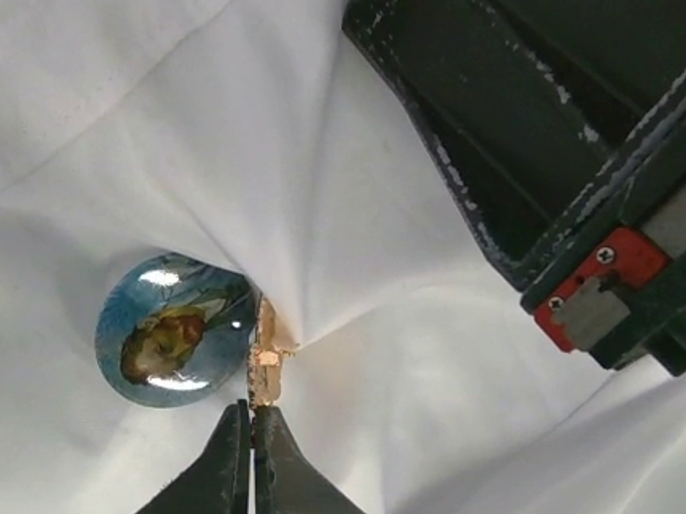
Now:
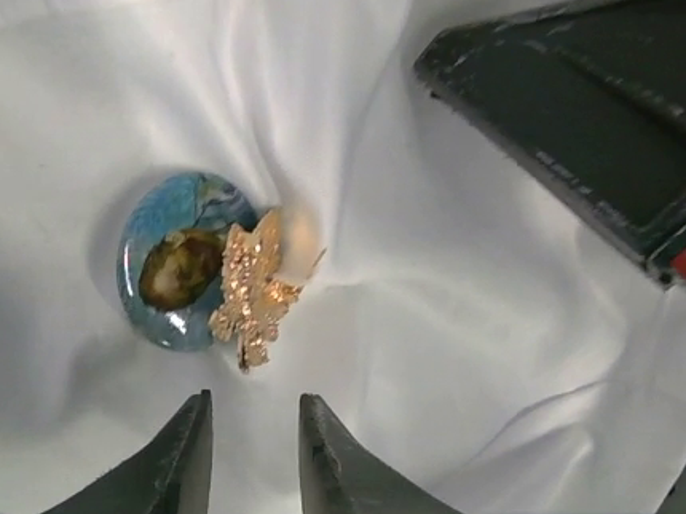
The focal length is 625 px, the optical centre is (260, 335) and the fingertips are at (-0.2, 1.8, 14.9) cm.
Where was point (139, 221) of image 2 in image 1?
[106, 321]
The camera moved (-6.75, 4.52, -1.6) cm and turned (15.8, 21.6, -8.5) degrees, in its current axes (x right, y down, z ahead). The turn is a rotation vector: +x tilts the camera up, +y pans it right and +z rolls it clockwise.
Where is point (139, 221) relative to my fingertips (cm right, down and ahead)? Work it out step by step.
In image 1: (106, 321)
Lens distortion: small
Corrected for the turn = (106, 321) rotated by (-15.8, -21.6, 8.5) degrees = (-205, 464)
Shift in x = -205 - 139 = -344 px
Pixels from centre = -205 - 260 = -465 px
Depth = (focal length × move right - pixels from centre × move ahead) / shift = (625 × (-6.75) - (-465) × (-1.6)) / (-344) = (-4218.75 - 744) / (-344) = -4962.75 / (-344) = 14.4 cm
Right of the camera = (x - centre x) × depth / focal length = (139 - 260) × 14.4 / 625 = -2.8 cm
Down from the camera = (y - centre y) × depth / focal length = (221 - 335) × 14.4 / 625 = -2.6 cm
Offset = (right, down, depth) - fingertips = (-2.8, -2.6, 14.4) - (-0.2, 1.8, 14.9) = (-2.6, -4.4, -0.5) cm
Would the fingertips close on that exact spot? no
